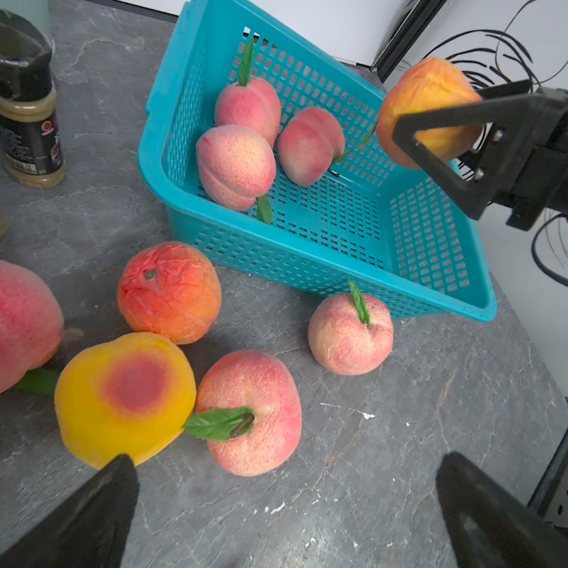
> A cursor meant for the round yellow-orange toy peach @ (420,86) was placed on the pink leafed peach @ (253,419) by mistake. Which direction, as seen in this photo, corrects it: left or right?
Right.
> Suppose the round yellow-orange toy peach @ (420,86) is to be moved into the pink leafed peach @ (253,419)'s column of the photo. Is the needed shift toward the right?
No.
